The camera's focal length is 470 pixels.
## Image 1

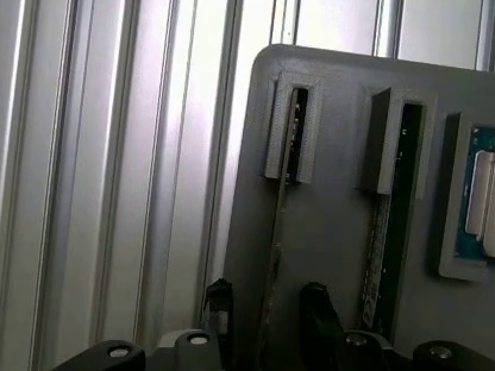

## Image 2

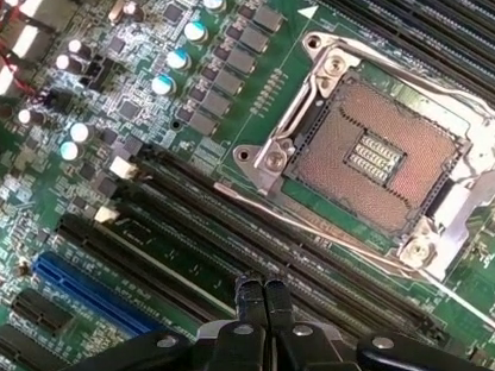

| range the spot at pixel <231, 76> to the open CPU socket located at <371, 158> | 68 mm. |
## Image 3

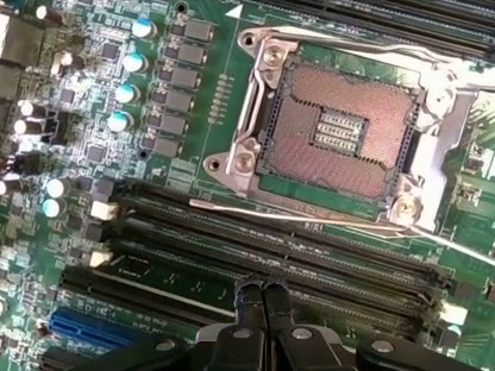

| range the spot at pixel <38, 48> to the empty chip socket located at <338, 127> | 137 mm. |
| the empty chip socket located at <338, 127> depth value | 199 mm. |
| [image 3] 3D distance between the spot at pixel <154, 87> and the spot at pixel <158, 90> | 3 mm. |
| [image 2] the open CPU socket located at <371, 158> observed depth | 198 mm. |
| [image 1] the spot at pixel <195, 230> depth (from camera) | 181 mm. |
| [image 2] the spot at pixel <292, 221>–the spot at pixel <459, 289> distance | 79 mm. |
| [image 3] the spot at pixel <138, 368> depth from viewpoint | 94 mm. |
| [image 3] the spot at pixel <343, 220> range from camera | 198 mm. |
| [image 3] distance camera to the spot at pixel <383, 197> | 199 mm. |
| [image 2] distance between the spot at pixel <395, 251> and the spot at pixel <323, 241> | 30 mm. |
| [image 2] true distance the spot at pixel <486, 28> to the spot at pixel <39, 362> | 238 mm. |
